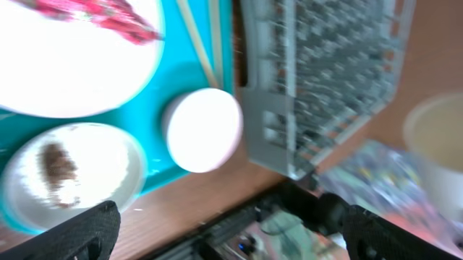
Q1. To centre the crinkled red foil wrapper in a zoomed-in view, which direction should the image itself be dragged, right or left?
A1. right

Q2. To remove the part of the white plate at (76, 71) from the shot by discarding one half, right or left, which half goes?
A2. left

